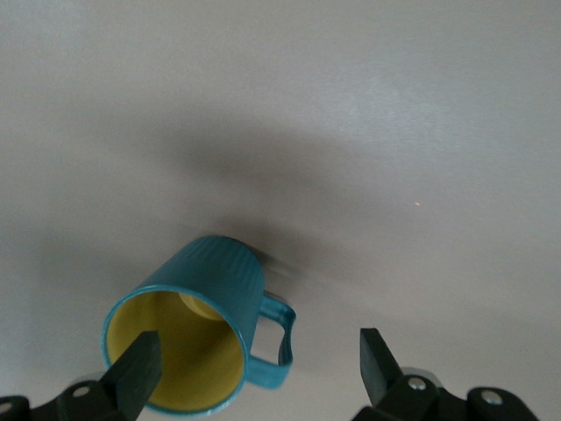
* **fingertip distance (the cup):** 0.099 m.
